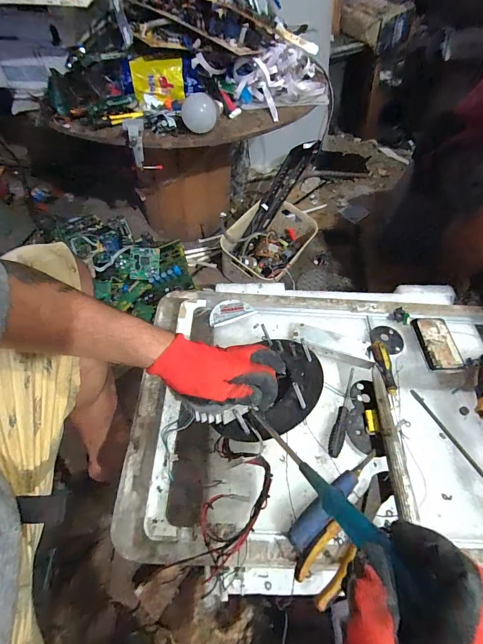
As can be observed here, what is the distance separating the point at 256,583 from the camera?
416mm

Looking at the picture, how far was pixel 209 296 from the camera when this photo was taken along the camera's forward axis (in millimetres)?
610

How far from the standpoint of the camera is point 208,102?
53.0 centimetres

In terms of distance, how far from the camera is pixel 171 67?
1.936ft

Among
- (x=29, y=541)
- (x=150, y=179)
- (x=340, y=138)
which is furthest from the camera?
(x=340, y=138)

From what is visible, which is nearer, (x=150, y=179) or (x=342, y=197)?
(x=150, y=179)

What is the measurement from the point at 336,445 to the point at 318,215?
94.3 centimetres

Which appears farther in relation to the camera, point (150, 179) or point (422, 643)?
point (150, 179)

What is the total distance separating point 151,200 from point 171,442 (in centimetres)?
81.4

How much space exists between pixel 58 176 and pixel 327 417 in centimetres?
137.3

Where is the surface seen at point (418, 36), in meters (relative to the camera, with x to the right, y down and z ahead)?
(0.740, -1.201, 1.272)

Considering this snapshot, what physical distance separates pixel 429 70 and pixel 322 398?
5.547 feet

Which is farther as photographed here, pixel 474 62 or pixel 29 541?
pixel 474 62

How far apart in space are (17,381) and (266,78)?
71.4 centimetres

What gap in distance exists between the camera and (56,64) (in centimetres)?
59.6

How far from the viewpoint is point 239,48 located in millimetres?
566

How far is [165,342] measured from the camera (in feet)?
1.209

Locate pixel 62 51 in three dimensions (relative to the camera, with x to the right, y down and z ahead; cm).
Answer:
(-34.3, -51.9, 57.5)

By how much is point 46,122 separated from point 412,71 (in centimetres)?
158.8

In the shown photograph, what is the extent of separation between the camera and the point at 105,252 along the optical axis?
0.939 metres

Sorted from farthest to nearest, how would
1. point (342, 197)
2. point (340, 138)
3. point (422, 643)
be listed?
point (340, 138) → point (342, 197) → point (422, 643)

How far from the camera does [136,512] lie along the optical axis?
43.0cm

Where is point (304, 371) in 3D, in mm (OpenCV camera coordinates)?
(88, 66, 460)
